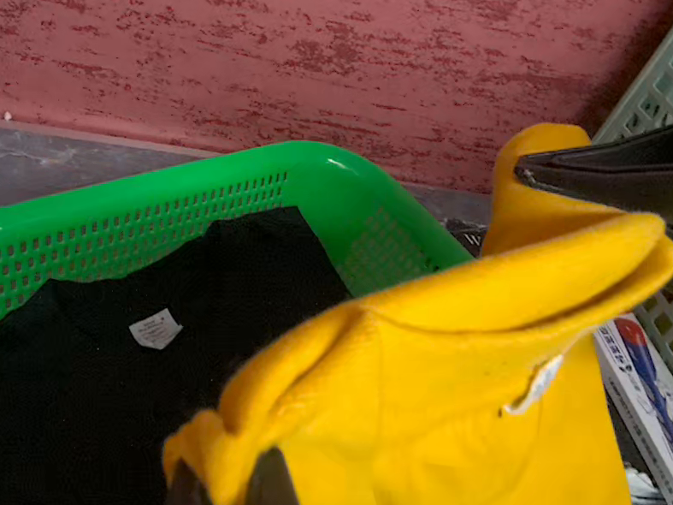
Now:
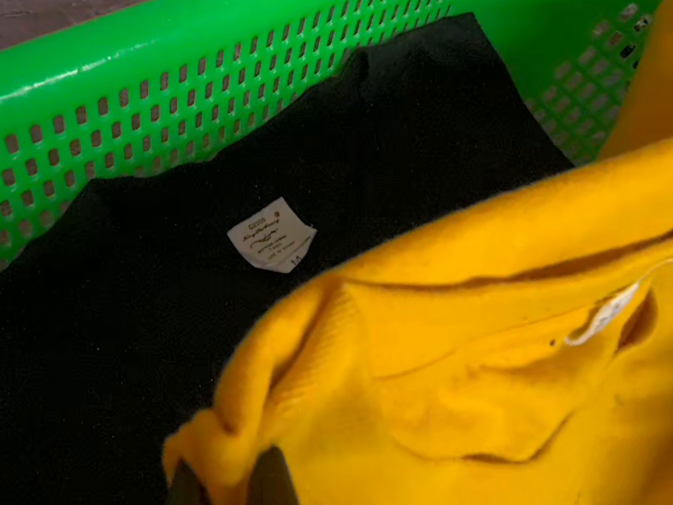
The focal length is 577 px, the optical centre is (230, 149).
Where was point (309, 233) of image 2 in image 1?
[177, 328]
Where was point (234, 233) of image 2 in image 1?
[133, 326]
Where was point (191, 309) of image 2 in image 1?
[98, 362]
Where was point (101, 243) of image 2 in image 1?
[49, 317]
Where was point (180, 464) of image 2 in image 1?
on the gripper
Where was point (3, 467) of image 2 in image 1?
out of view
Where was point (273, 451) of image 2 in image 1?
on the gripper
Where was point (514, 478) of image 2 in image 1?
hidden
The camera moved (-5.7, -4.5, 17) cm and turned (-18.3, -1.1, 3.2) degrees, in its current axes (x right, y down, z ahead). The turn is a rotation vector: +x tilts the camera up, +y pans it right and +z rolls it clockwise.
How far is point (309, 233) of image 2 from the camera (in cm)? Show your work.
Match in image 1: (177, 328)
Lens distortion: small, but non-square pixels can throw off triangulation
Depth ≈ 23.7 cm
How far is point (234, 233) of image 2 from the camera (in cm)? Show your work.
Match in image 1: (133, 326)
Lens distortion: small, but non-square pixels can throw off triangulation
Depth ≈ 23.6 cm
